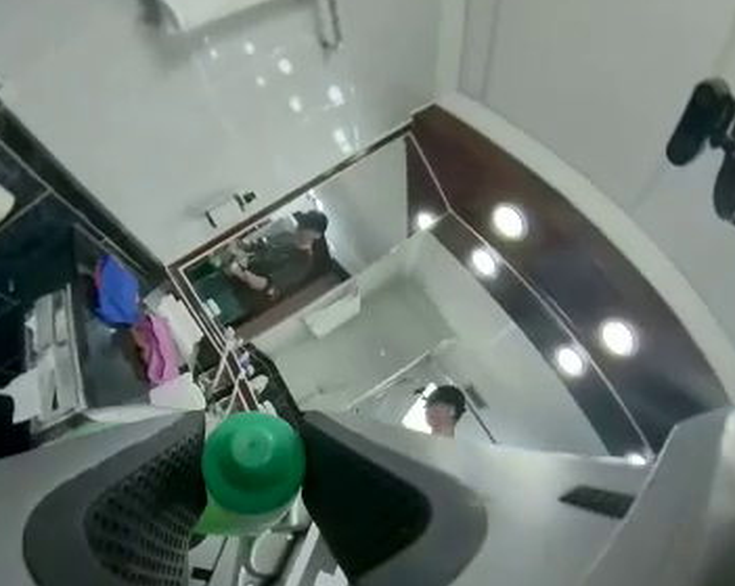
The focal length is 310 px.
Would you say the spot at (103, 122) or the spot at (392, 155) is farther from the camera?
the spot at (392, 155)
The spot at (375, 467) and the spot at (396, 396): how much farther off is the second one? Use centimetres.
243.4 cm
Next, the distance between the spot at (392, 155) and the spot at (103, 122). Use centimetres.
105.3 cm
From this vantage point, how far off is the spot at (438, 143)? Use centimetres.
115.0 cm
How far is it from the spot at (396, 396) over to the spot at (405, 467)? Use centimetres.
255.7 cm
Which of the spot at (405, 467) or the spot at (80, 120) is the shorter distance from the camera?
the spot at (405, 467)
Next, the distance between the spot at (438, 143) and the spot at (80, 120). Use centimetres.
114.6 cm
